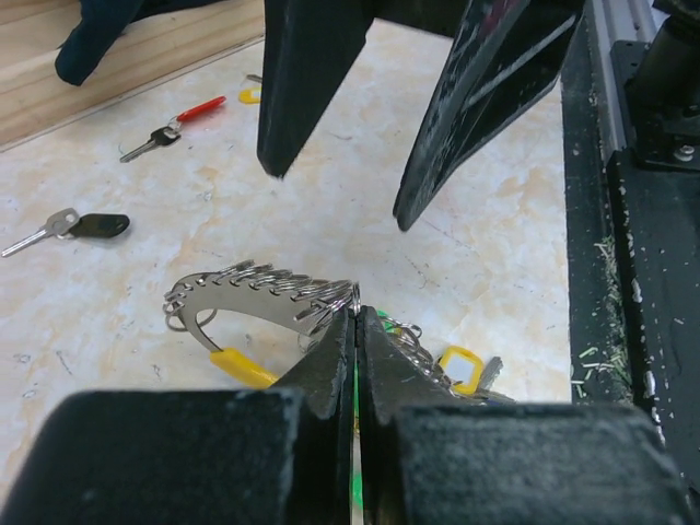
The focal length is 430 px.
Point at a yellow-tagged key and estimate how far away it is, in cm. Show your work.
Pixel: (461, 363)
Edge pixels: (440, 359), (479, 379)
Size in pixels = sqrt((479 - 440)^2 + (379 - 359)^2) = 44 px
Physical size: about 2.4 cm
Distance = focal length * physical size / size in pixels = 430 * 2.4 / 44 = 23.5 cm
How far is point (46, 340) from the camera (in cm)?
25.3
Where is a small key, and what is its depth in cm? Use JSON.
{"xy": [61, 221], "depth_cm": 30.3}
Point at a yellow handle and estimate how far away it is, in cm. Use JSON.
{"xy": [232, 361], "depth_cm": 22.0}
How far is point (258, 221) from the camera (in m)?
0.31
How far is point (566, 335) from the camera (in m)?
0.26
